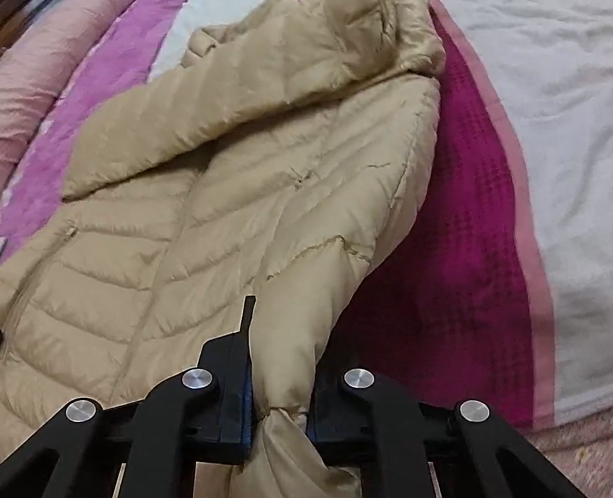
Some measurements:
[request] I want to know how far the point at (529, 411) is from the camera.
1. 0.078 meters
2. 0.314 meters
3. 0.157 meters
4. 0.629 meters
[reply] 3
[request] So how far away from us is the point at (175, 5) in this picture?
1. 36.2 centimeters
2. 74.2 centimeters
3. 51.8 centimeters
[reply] 2
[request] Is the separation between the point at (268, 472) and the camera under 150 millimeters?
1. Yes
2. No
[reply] 1
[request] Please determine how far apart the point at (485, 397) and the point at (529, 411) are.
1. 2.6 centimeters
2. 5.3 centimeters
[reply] 1
